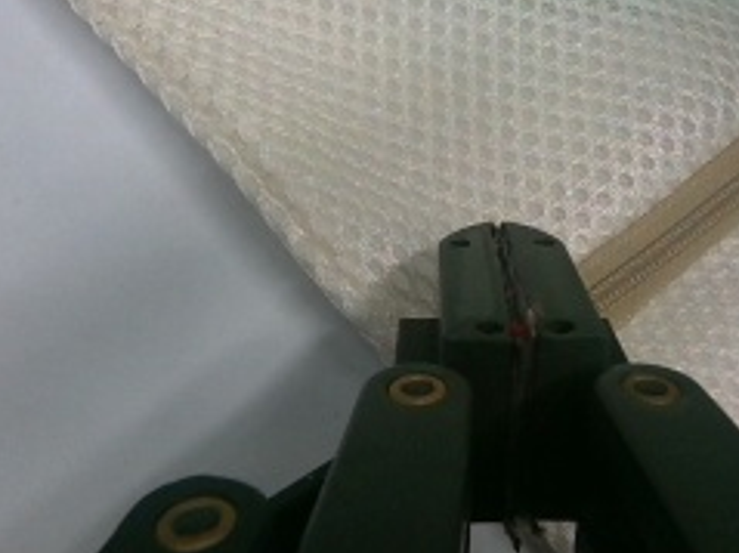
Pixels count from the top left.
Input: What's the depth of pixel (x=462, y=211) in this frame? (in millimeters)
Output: Roughly 104 mm.
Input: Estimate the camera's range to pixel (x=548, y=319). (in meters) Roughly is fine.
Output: Looks like 0.07 m.
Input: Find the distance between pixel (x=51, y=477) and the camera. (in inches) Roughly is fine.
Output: About 4 in from the camera.
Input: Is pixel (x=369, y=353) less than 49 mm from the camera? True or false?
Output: False.
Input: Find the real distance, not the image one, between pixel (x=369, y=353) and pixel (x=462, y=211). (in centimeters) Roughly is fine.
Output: approx 3 cm
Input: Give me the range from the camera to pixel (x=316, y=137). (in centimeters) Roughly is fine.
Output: Its depth is about 12 cm.
